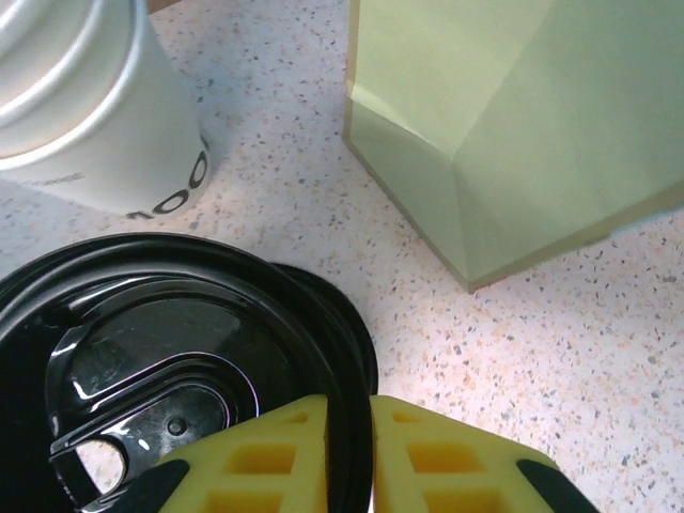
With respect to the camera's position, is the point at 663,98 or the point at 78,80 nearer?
the point at 663,98

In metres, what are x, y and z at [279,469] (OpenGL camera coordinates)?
(-0.011, -0.035, -0.070)

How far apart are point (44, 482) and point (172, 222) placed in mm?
152

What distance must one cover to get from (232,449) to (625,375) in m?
0.219

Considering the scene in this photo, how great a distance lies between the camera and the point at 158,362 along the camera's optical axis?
103 millimetres

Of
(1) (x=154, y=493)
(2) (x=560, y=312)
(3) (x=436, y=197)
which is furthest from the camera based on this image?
(2) (x=560, y=312)

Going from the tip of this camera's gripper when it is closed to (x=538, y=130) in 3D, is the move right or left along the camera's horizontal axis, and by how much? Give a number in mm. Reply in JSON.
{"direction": "right", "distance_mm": 49}

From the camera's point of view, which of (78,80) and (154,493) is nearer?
(154,493)

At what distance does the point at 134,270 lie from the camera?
8.2 cm

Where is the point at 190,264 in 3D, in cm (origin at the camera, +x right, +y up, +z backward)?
(-3.0, -0.1, -8.2)

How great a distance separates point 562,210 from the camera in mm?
111

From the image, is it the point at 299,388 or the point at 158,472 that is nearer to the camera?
the point at 158,472

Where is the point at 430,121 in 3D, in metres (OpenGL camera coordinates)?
(0.032, 0.052, -0.156)

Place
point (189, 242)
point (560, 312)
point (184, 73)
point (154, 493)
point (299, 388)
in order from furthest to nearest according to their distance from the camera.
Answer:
point (184, 73), point (560, 312), point (299, 388), point (189, 242), point (154, 493)

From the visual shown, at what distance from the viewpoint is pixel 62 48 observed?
9.8 centimetres

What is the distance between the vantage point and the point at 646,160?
8.0 cm

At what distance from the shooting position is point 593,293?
0.219 metres

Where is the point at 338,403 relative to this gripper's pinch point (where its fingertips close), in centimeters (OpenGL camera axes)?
(-0.2, 0.6, 0.9)

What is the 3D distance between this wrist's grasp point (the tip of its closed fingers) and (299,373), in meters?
0.017

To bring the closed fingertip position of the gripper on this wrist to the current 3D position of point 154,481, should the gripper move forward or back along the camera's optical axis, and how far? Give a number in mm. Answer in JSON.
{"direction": "back", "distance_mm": 35}

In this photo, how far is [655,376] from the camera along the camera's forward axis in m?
0.212

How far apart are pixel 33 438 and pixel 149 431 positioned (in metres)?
0.024

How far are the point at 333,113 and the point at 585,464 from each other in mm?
224

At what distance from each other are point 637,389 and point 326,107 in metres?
0.222

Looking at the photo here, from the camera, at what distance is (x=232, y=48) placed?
0.242 m

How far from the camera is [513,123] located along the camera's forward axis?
0.384 feet

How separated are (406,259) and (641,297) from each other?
0.126 meters
